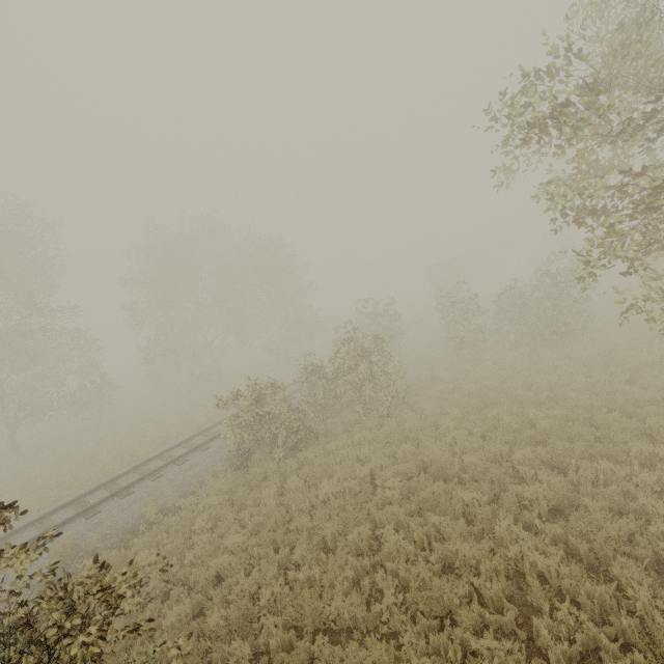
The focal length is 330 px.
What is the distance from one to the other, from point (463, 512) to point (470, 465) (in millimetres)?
1243

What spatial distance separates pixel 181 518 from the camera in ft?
33.8

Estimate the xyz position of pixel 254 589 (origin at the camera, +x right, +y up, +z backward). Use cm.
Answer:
(-157, -525, -676)

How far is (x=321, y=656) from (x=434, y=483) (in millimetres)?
4473

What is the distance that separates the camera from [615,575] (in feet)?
17.1

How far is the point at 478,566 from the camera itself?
20.6 feet

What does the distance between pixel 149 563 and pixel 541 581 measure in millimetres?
6350

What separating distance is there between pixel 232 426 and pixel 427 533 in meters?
7.19

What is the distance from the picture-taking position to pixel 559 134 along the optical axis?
5.31 m

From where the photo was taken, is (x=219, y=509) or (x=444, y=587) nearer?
(x=444, y=587)

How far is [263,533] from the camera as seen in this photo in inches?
328

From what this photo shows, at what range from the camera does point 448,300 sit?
19.2m

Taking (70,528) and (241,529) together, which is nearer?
(241,529)

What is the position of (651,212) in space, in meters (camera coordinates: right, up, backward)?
(5.56, 2.09, -5.79)

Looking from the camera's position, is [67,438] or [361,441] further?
[67,438]

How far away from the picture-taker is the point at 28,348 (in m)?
18.8

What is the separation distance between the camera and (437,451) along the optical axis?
975cm

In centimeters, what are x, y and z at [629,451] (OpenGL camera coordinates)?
(725, -292, -809)

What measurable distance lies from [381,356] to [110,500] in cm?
1111

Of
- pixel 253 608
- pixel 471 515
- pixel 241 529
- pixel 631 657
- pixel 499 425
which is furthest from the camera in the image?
pixel 499 425

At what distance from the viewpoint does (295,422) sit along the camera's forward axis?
1190 cm

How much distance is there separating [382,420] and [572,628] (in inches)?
332

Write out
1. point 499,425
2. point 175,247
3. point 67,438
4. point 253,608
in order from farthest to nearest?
point 175,247, point 67,438, point 499,425, point 253,608
